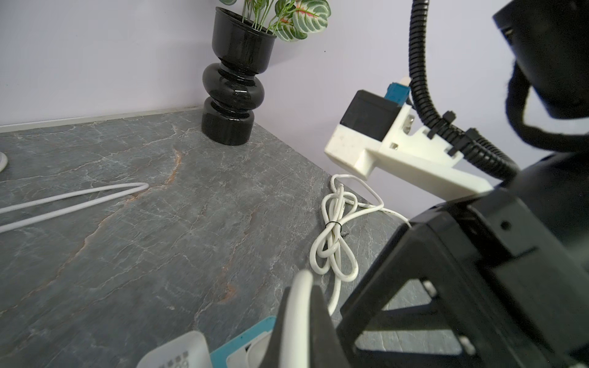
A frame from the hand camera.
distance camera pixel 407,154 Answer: Maybe 11.2 cm.
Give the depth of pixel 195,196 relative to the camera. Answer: The depth is 27.1 cm.
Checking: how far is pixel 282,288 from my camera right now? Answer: Approximately 22.7 cm.
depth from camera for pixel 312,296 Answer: The depth is 8.5 cm.
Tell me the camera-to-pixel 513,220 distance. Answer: Maybe 6.7 cm.
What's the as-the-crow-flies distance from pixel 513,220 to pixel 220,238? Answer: It comes to 24.0 cm.
